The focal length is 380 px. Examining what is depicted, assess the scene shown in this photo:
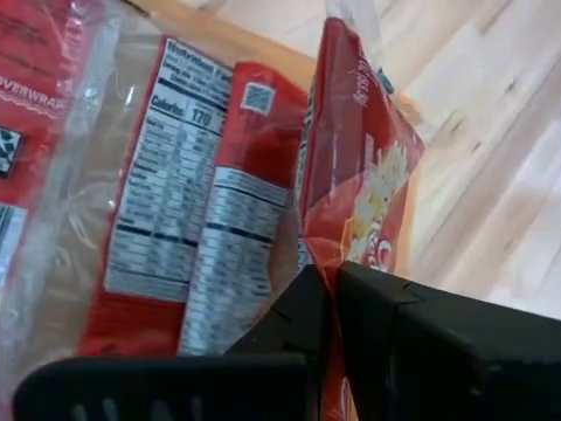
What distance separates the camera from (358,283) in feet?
0.274

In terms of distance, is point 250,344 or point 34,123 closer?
point 250,344

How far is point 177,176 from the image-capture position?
0.173m

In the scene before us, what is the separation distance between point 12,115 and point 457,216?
0.343 m

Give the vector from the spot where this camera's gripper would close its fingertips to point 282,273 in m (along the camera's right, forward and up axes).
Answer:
(-0.013, 0.072, -0.010)

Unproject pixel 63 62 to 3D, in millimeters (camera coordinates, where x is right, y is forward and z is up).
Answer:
(-93, 164, 63)

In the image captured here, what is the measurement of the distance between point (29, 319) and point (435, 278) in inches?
11.59

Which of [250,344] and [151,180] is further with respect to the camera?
[151,180]

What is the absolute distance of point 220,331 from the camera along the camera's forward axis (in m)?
0.164

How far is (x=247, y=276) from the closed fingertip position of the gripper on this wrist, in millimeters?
71

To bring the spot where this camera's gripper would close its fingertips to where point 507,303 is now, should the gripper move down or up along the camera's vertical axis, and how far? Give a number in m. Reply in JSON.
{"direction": "down", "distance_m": 0.070}

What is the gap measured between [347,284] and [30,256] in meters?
0.129

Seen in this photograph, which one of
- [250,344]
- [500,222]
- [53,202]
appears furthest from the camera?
[500,222]

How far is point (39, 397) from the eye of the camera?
39 mm

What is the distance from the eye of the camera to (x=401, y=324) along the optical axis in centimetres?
6.5

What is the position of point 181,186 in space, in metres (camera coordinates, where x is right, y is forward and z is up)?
(-0.045, 0.173, 0.011)

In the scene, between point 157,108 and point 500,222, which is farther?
point 500,222

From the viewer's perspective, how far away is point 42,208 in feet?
0.501

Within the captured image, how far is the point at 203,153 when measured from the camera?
180mm

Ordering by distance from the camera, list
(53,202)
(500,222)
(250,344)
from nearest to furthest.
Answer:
1. (250,344)
2. (53,202)
3. (500,222)

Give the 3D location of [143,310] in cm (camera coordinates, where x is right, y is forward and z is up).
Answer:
(-5.8, 16.1, -4.2)

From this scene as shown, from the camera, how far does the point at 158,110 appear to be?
17.6 cm

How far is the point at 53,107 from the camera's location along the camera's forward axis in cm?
16.0

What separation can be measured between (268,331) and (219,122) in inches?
5.50

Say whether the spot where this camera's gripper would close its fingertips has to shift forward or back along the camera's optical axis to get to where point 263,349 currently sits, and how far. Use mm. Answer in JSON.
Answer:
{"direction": "back", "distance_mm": 50}

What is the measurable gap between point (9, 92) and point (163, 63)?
6.3 cm

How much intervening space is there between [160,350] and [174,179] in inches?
2.92
